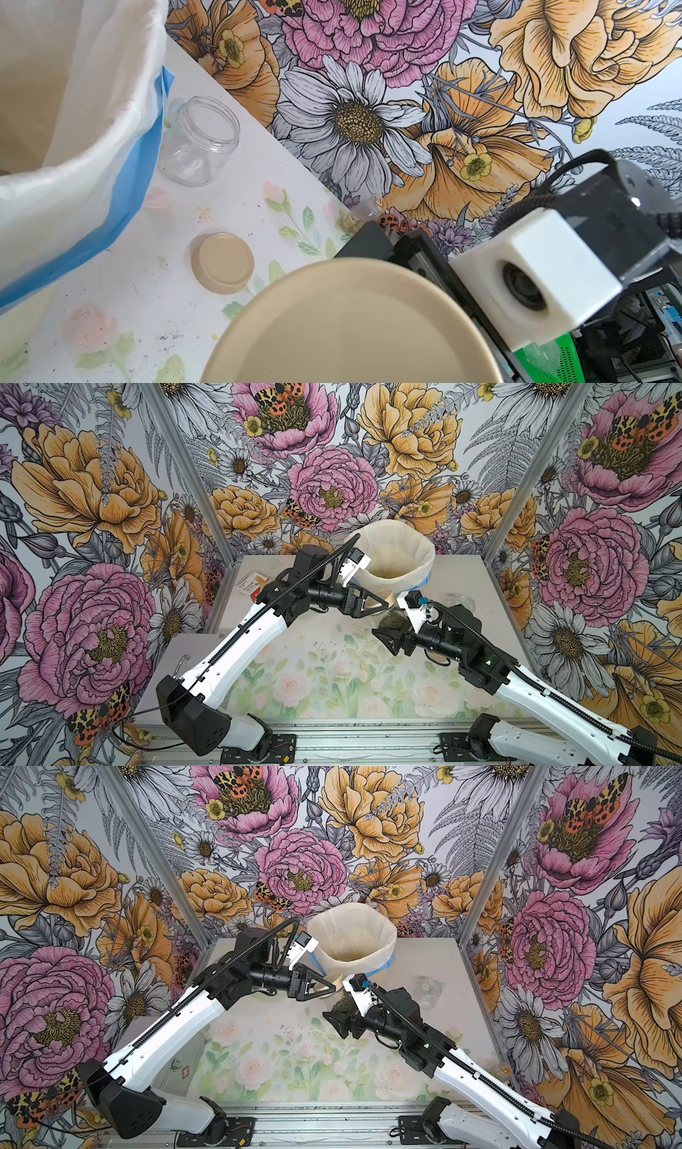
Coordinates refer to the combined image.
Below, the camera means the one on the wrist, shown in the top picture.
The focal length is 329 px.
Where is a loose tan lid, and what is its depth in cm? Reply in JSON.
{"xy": [222, 263], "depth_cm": 45.8}
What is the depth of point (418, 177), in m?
0.719
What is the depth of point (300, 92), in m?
0.678
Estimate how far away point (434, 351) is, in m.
0.089
